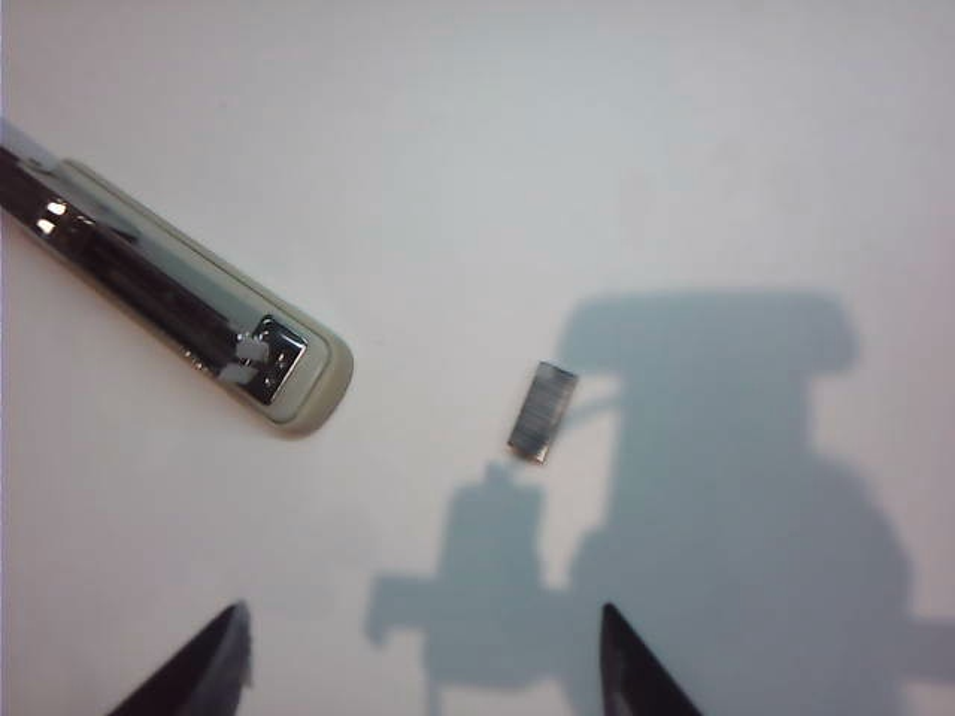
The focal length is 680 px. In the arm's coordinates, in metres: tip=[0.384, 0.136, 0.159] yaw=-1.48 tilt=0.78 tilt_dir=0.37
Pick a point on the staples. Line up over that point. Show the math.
Staples: pixel (540, 413)
Where the gripper would land: (565, 549)
Offset right in the picture ≈ -0.007 m
Offset up in the picture ≈ 0.042 m
Picture right, in the arm's axes = (cos(yaw), sin(yaw)) = (cos(-1.48), sin(-1.48)) = (0.091, -0.996)
Picture up, in the arm's axes = (-sin(yaw), cos(yaw)) = (0.996, 0.091)
Move = offset right × picture right + offset up × picture up = -0.007 × (0.091, -0.996) + 0.042 × (0.996, 0.091) = (0.041, 0.011) m
Goal = tip + move = (0.384, 0.136) + (0.041, 0.011) = (0.425, 0.147) m
Length of the move = √(0.041² + 0.011²) = 0.042 m
Lined up to begin with (within 0.02 m)? 0.042 ≥ 0.02, so no
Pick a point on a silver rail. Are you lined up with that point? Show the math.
Silver rail: pixel (151, 291)
Where the gripper would land: (565, 549)
Offset right in the picture ≈ -0.134 m
Offset up in the picture ≈ 0.081 m
Picture right, in the arm's axes = (cos(yaw), sin(yaw)) = (cos(-1.48), sin(-1.48)) = (0.091, -0.996)
Picture up, in the arm's axes = (-sin(yaw), cos(yaw)) = (0.996, 0.091)
Move = offset right × picture right + offset up × picture up = -0.134 × (0.091, -0.996) + 0.081 × (0.996, 0.091) = (0.068, 0.141) m
Goal = tip + move = (0.384, 0.136) + (0.068, 0.141) = (0.452, 0.277) m
Length of the move = √(0.068² + 0.141²) = 0.157 m
Lined up (within 0.02 m)? 0.157 ≥ 0.02, so no
